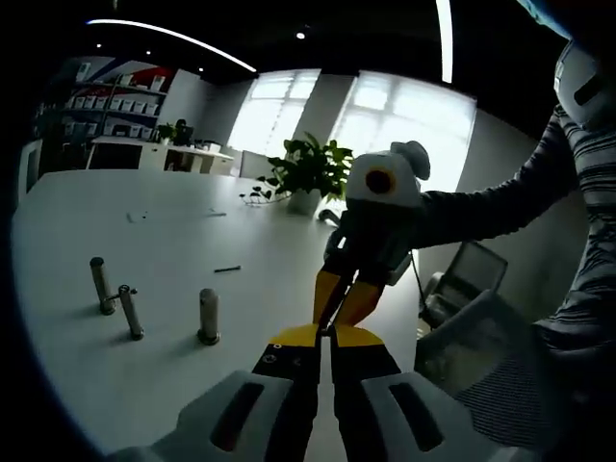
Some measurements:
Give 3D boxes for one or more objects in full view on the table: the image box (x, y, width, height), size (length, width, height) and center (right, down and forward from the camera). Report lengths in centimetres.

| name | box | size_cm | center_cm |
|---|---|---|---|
| metal cylinder | [197, 289, 23, 57] | [2.3, 1.6, 6.6] | [-10.4, 9.1, 17.8] |

